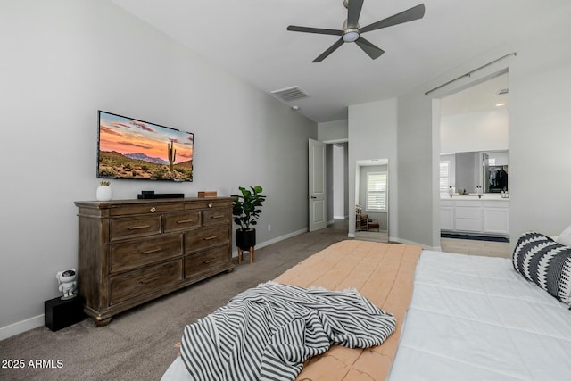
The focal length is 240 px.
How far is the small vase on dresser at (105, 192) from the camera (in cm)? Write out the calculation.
Endpoints: (104, 180), (104, 201)
Physical size ≈ 18.5 cm
Apparent size = 201 - 180 = 21 px
Distance = focal length × physical size / apparent size = 240 × 18.5 / 21 = 211.4 cm
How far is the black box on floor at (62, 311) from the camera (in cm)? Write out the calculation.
Endpoints: (43, 314), (84, 314)
Physical size ≈ 33.3 cm
Apparent size = 84 - 43 = 41 px
Distance = focal length × physical size / apparent size = 240 × 33.3 / 41 = 194.9 cm
